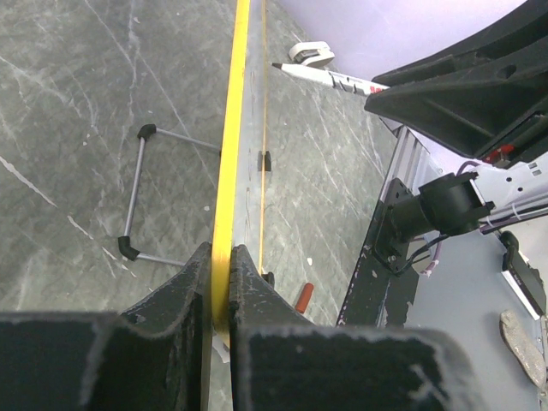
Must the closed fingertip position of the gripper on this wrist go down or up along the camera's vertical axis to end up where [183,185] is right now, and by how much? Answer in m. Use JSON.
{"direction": "up", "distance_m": 0.041}

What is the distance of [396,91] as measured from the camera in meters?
0.246

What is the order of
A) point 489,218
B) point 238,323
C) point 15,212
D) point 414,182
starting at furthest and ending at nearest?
point 489,218 > point 414,182 > point 15,212 > point 238,323

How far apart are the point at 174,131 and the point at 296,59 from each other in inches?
12.77

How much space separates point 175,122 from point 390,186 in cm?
42.6

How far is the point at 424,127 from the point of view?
0.846 feet

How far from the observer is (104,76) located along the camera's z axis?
0.394 meters

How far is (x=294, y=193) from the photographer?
1.730 feet

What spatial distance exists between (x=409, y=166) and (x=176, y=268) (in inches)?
22.69

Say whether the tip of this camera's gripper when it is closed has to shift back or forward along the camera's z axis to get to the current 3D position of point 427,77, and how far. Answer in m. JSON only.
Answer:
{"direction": "forward", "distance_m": 0.101}

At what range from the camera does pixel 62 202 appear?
316mm

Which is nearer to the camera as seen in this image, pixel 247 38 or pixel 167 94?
pixel 247 38

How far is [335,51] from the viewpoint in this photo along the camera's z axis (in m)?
0.788

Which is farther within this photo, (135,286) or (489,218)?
(489,218)

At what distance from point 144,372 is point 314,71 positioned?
0.238m

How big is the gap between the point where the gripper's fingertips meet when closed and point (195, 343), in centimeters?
8.2

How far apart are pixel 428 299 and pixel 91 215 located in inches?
21.51

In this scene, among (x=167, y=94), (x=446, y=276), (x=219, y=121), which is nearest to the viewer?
(x=167, y=94)

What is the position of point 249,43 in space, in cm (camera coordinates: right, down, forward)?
(-1.2, -8.0, 18.2)

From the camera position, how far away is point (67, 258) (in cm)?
30.1

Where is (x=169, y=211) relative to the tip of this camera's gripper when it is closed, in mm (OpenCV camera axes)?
(-91, -13, 236)

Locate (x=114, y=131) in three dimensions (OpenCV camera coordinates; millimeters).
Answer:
(-169, -79, 377)

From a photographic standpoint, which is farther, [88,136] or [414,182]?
[414,182]

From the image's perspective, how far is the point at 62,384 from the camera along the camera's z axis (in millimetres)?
29

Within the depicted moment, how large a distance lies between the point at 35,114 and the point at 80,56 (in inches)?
3.74

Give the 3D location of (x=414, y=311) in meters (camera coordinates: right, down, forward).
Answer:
(0.220, 0.166, 0.600)

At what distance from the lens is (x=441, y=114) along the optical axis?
0.247 meters
